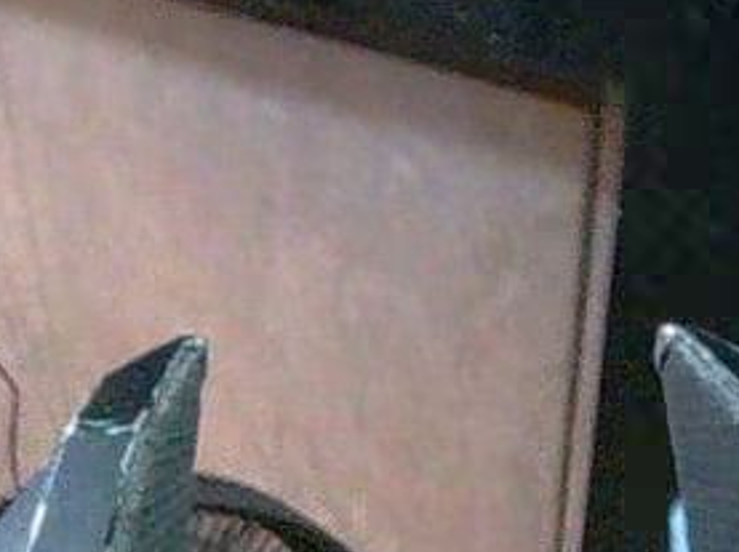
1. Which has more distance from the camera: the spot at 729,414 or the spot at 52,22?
the spot at 52,22
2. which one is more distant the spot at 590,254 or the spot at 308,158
the spot at 308,158
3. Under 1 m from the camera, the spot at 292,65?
yes
